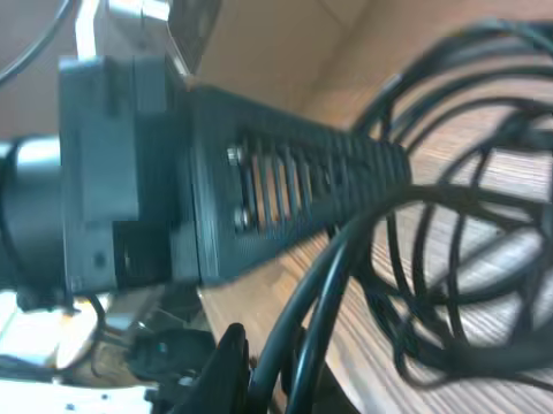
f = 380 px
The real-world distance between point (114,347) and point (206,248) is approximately 263 centimetres.
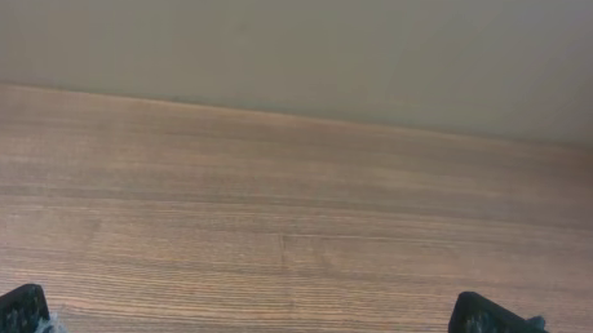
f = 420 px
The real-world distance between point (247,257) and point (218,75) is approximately 33 centimetres.
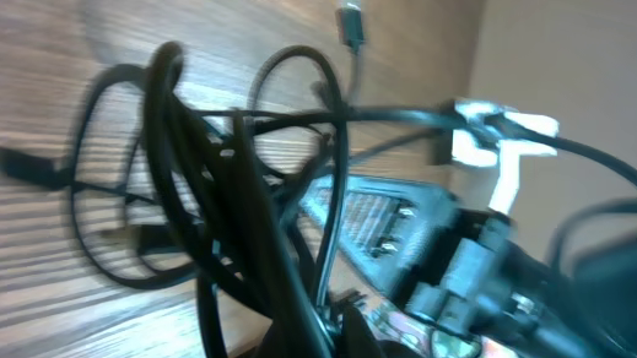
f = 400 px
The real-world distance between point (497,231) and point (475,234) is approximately 1 centimetre.
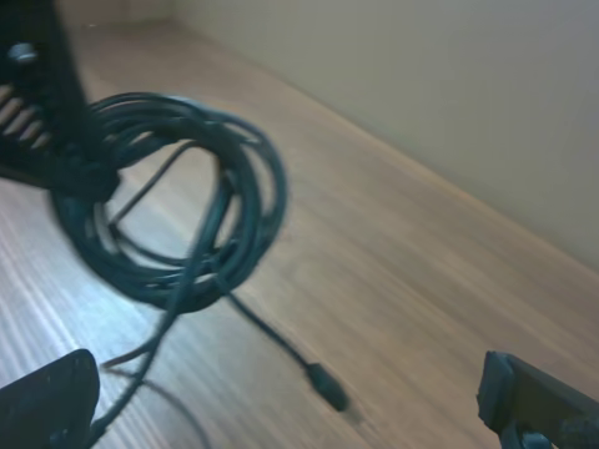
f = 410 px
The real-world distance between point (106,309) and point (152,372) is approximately 7 centimetres.
